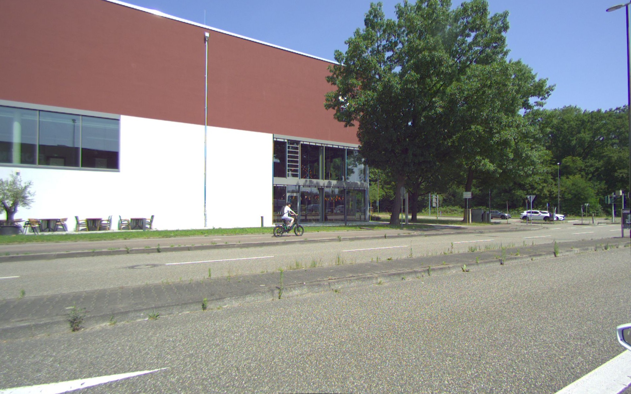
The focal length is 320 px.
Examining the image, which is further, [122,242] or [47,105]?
[47,105]

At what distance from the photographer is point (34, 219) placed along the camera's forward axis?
16958 millimetres

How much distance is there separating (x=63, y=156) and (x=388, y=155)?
3031cm

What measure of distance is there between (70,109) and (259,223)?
43.6 ft

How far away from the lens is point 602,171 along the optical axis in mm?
65442

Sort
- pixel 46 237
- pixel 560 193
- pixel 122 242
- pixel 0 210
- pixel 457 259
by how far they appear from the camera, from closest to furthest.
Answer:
pixel 457 259, pixel 122 242, pixel 46 237, pixel 0 210, pixel 560 193

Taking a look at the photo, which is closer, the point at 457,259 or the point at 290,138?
the point at 457,259

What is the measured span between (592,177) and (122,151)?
3344 inches

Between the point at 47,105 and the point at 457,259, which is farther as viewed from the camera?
the point at 47,105

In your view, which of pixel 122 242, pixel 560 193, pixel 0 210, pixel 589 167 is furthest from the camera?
pixel 589 167

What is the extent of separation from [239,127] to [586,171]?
230 feet

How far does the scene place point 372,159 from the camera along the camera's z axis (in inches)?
980

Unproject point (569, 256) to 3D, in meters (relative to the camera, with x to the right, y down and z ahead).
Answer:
(6.93, 1.51, 8.92)

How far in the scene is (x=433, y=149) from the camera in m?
22.7

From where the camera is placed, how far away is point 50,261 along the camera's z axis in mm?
8948

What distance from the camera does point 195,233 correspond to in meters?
15.4

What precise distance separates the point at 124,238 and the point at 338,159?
82.3ft

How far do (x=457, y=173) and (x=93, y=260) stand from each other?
42.3 meters

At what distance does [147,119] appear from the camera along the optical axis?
21926 millimetres

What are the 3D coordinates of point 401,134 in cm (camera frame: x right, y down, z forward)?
(608, -449, 2344)

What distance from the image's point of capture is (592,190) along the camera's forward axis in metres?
64.4

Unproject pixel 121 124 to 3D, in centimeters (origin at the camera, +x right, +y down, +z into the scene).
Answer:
(-1286, -470, 2114)

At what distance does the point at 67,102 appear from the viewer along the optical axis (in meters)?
19.7
